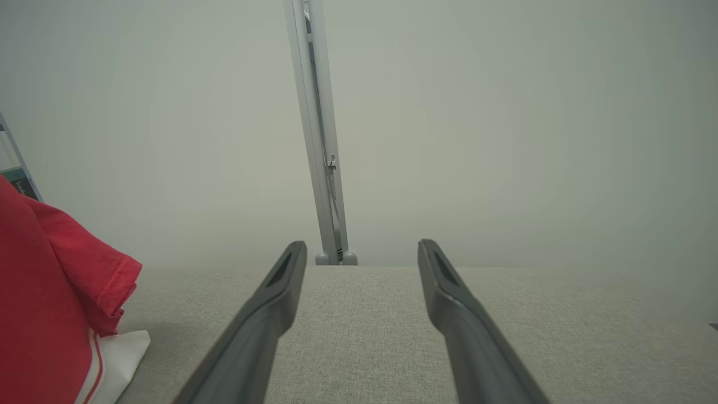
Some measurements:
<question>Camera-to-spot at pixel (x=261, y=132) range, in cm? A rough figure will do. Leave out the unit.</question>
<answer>66</answer>
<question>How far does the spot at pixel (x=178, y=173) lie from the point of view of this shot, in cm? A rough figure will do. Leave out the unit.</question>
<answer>75</answer>
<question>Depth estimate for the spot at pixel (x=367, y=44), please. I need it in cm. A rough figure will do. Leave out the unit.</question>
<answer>55</answer>
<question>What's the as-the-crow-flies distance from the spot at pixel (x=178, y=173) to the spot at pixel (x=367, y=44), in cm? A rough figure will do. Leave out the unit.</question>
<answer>59</answer>
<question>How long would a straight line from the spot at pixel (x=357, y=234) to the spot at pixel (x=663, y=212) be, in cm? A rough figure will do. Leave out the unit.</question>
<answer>68</answer>
